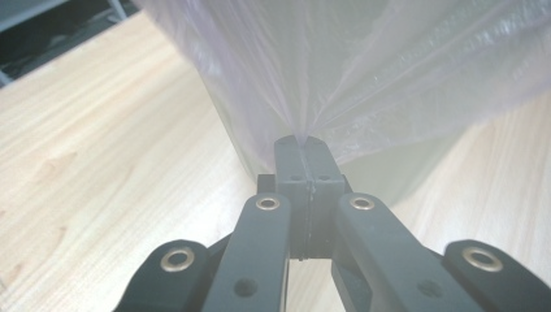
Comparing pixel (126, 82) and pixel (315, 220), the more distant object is pixel (126, 82).
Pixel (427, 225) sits 18 cm from the camera.
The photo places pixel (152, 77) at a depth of 32 cm.
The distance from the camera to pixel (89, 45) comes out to 39 cm.
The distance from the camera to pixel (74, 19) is 182 cm.
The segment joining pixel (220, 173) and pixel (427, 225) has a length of 15 cm.
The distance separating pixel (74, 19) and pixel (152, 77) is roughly 207 cm.
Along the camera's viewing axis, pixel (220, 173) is 23 cm out.
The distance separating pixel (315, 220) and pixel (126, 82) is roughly 31 cm.
